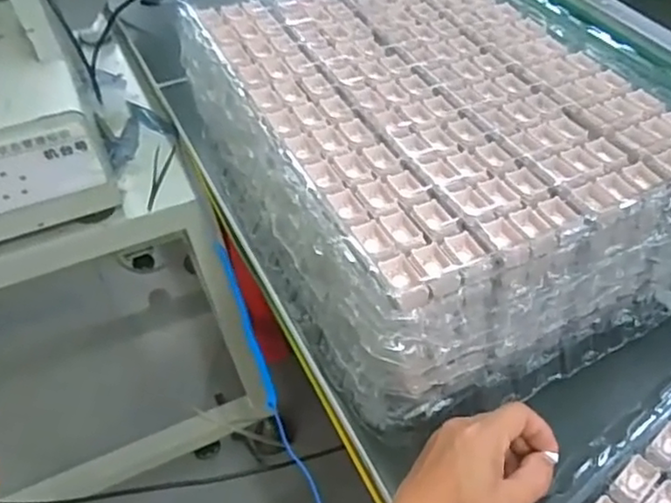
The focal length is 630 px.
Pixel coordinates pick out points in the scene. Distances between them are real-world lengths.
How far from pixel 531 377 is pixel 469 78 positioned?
0.936 ft

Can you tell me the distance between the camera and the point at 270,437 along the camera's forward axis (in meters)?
1.298

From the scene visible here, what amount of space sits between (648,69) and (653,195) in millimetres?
186

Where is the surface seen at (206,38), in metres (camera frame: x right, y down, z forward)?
(-0.118, -0.204, 0.646)

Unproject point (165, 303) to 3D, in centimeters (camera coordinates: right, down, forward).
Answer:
(-40.4, 13.1, 162.6)

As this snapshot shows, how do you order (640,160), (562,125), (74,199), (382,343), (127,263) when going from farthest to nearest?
1. (127,263)
2. (74,199)
3. (562,125)
4. (640,160)
5. (382,343)

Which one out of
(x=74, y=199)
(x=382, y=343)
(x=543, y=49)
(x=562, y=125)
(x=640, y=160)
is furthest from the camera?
(x=74, y=199)

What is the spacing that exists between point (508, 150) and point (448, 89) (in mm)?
108

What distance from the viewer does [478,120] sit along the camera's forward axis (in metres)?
0.530

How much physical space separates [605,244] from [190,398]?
3.834 feet

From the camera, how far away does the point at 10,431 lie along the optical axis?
1411 millimetres

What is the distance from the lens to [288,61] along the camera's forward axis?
2.054ft

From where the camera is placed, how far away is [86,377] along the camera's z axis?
1.468m

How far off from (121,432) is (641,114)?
1.236m

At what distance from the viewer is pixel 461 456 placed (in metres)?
0.379

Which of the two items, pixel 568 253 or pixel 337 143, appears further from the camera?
pixel 337 143

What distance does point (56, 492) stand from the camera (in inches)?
47.22

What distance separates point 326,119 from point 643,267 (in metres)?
0.290

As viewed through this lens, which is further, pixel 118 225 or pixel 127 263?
pixel 127 263

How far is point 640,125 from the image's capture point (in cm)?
49.5

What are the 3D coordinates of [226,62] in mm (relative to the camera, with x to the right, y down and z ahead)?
(-96, -176, 621)

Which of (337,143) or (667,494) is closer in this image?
(667,494)

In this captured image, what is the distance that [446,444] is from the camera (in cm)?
39.3
